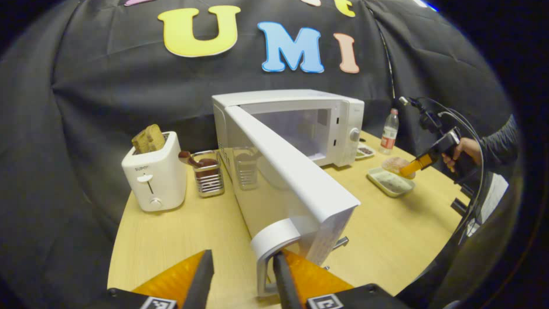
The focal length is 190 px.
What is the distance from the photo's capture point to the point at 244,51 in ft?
2.189

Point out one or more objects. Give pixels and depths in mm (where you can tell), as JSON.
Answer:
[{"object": "white microwave", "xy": [300, 126], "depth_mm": 665}, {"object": "wire rack", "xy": [209, 173]}, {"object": "plate", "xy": [390, 182], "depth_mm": 566}, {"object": "white toaster", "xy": [153, 169], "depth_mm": 346}]

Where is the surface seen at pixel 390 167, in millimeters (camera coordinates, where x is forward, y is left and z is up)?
(479, -347, -33)

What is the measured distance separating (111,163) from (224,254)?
0.607 metres

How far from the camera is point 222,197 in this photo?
1.609 feet

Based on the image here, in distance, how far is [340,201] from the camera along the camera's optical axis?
122mm

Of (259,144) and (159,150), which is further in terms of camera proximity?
(159,150)

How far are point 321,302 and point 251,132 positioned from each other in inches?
8.69

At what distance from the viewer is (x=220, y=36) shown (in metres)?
0.592

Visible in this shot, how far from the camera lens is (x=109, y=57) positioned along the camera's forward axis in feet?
1.265

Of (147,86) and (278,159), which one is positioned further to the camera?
(147,86)

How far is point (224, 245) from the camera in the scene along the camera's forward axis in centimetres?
33.7

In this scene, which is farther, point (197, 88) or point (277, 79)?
point (277, 79)

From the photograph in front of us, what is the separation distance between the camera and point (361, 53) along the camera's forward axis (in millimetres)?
941

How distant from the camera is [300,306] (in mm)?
62

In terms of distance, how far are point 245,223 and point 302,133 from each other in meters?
0.417

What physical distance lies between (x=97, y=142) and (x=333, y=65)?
1.184 metres

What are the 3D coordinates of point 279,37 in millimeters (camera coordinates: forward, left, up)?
(716, -51, 621)
